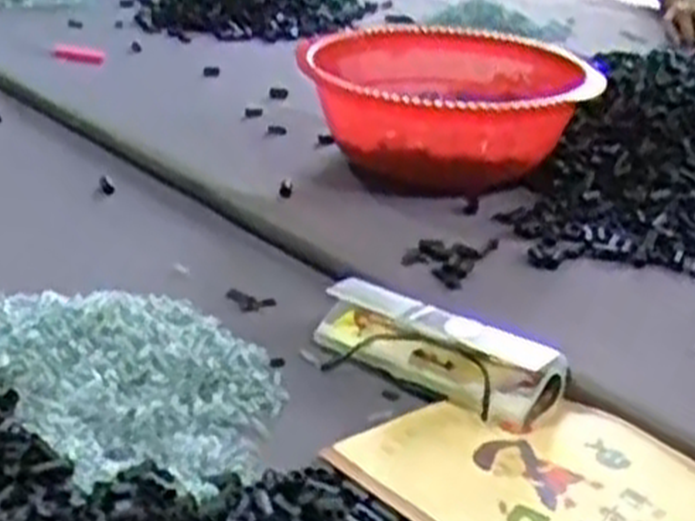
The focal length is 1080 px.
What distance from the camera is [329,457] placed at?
1.818 feet

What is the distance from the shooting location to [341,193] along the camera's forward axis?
34.45 inches

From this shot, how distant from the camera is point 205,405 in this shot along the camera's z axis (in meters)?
0.60

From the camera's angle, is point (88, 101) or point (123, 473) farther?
point (88, 101)

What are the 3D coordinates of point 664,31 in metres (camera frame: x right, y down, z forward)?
(0.421, -0.304, 1.419)

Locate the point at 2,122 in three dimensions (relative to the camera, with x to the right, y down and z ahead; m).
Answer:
(-0.320, -0.128, 1.027)

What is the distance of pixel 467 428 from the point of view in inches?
23.17

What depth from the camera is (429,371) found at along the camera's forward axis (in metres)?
0.62

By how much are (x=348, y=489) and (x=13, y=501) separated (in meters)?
0.16

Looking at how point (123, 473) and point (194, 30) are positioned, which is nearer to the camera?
point (123, 473)

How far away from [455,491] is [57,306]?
28.7cm

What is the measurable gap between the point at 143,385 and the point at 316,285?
16.7 cm

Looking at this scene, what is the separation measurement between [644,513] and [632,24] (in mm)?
1044

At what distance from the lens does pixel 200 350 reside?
0.63 metres

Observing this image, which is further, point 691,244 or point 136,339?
point 691,244

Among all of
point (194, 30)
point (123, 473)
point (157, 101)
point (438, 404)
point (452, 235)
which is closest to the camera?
point (123, 473)

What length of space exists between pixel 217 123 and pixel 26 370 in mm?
435

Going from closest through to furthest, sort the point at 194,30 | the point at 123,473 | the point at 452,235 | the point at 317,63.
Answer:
the point at 123,473, the point at 452,235, the point at 317,63, the point at 194,30

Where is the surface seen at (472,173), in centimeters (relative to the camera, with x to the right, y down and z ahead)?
(9.7, -6.8, 84.0)

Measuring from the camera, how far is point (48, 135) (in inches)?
38.85

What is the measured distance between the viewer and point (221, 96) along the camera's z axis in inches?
42.95

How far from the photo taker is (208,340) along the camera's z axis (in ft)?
2.08

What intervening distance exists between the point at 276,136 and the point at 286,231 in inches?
7.42
